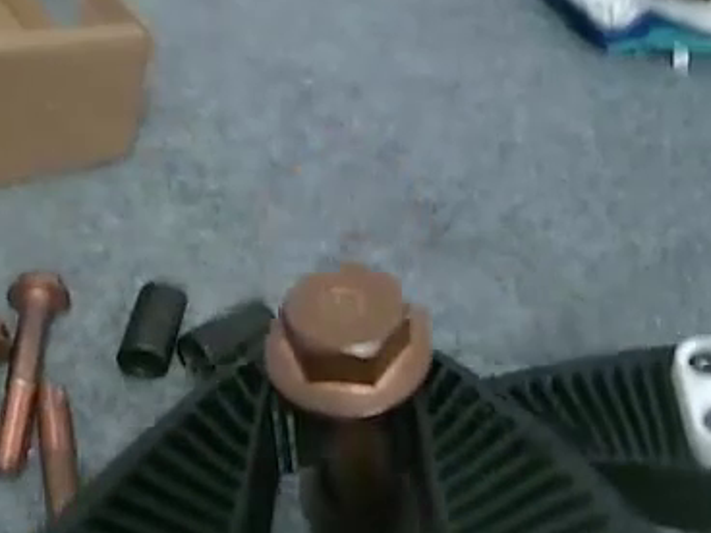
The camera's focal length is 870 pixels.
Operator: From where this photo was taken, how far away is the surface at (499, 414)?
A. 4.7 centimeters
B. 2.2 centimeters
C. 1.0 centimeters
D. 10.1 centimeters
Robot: D
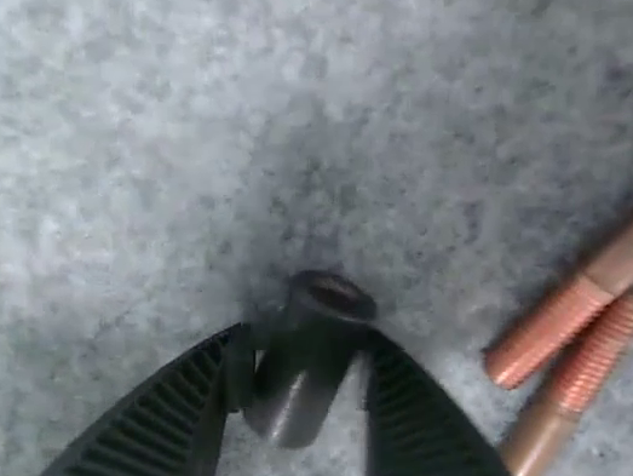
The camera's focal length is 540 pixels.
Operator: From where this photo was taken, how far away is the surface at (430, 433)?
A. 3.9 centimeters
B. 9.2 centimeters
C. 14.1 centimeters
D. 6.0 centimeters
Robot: B
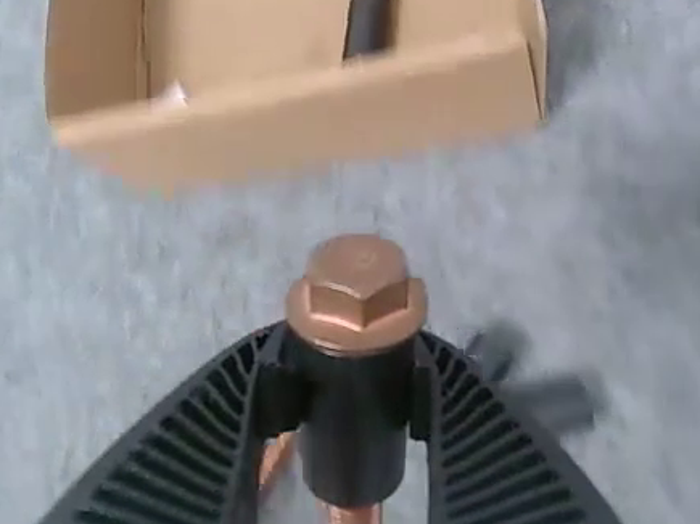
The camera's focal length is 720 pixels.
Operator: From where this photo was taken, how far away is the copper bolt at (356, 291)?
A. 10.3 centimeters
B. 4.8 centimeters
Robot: A
